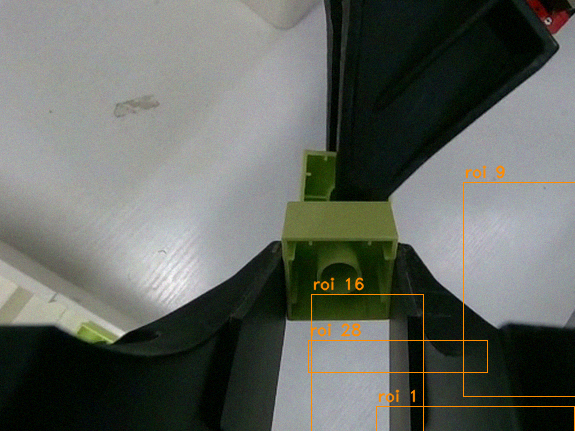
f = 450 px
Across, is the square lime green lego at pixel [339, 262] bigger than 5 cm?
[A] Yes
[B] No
B
